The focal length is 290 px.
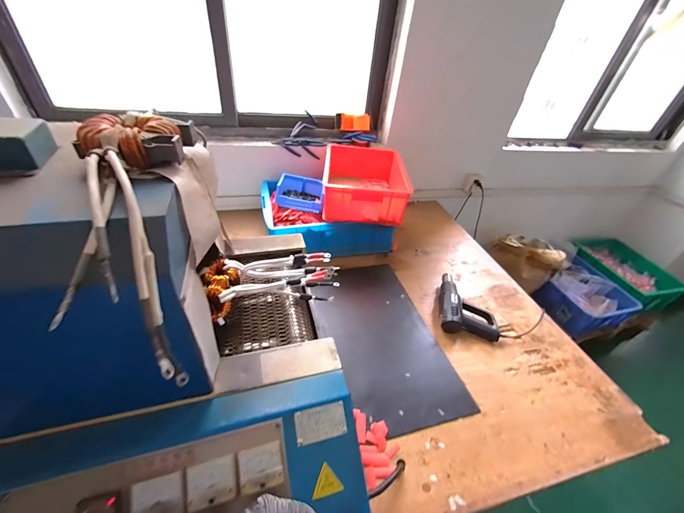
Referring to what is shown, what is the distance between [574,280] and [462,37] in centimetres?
148.7

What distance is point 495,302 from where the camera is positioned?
3.367 ft

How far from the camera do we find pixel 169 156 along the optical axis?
40.8cm

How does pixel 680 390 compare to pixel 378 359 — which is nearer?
pixel 378 359

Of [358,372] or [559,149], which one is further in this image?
[559,149]

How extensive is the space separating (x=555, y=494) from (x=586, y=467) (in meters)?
0.859

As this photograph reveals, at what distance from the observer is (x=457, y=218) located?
1.611 m

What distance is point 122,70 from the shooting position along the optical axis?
1.405 m

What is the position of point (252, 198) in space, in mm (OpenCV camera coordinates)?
(-378, -246, 1231)

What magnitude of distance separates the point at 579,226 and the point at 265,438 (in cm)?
246.2

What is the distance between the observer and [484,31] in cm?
120.5

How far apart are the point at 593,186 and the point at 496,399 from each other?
185.4 centimetres

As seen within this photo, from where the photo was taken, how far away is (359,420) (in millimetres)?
675

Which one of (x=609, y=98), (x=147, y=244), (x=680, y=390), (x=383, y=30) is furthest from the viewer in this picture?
(x=609, y=98)

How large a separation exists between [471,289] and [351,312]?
467mm

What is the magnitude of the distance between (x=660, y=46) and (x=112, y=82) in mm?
2617

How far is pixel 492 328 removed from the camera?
2.874 feet

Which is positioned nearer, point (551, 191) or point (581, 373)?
point (581, 373)

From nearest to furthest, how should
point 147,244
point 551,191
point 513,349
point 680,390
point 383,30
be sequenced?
point 147,244 → point 513,349 → point 383,30 → point 680,390 → point 551,191

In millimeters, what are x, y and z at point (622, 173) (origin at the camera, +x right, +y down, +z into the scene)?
(1704, -502, 1761)

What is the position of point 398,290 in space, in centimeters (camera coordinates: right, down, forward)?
(19.7, 12.1, 101.9)

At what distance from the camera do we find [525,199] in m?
2.105

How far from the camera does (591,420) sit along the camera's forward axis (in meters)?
0.740
